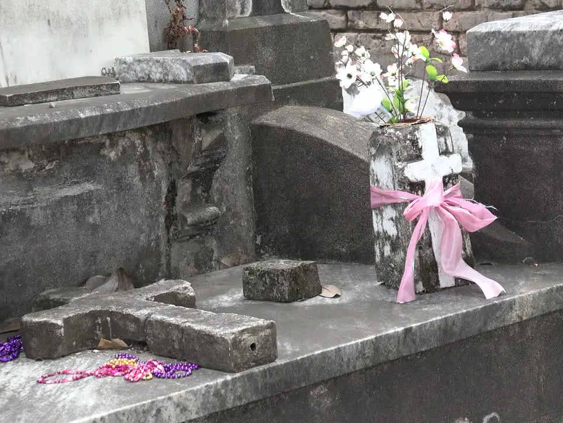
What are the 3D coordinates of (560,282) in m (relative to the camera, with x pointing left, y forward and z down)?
(-1.07, 3.90, 0.27)

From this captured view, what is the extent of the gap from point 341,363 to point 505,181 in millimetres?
1297

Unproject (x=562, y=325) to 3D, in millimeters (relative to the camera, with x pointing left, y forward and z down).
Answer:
(-1090, 3963, 440)

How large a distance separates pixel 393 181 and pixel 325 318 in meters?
0.60

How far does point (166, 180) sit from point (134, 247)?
337mm

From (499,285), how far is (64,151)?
1.75m

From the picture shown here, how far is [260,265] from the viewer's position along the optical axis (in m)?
4.01

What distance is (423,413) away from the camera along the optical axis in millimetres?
3611

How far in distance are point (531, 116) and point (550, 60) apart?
0.75 feet

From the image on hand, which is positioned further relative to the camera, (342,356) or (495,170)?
(495,170)

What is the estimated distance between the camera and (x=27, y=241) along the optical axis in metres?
3.88

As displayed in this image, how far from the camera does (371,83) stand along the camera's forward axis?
14.0 feet

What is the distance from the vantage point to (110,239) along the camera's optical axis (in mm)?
4176

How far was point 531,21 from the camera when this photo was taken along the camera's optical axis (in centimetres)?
415

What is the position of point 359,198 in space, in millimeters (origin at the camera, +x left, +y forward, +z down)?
(-342, 4474, -55)

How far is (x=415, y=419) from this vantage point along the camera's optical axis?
3.59 meters

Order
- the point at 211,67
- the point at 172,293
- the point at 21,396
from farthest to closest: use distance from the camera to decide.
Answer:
the point at 211,67 > the point at 172,293 > the point at 21,396

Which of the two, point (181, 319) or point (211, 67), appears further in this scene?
point (211, 67)

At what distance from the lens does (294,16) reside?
16.6 feet

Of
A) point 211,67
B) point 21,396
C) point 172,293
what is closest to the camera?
point 21,396

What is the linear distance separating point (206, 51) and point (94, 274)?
4.23ft

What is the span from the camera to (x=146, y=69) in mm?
4464

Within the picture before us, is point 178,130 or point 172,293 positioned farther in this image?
point 178,130
